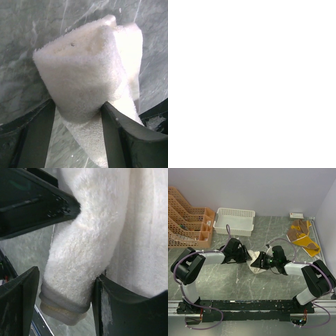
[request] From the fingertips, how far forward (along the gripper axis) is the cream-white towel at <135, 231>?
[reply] 1.2 cm
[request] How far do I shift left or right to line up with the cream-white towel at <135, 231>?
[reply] Right: 6.0 cm
